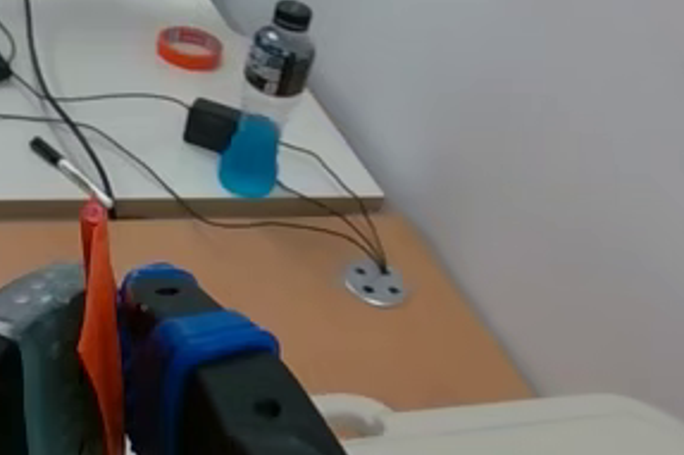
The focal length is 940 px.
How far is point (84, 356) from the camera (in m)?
0.115
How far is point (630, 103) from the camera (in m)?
0.792
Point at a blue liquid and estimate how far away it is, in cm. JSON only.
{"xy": [249, 165], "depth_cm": 105.3}
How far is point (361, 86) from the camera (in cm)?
118.7
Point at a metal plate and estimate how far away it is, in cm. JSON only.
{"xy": [380, 289], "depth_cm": 99.3}
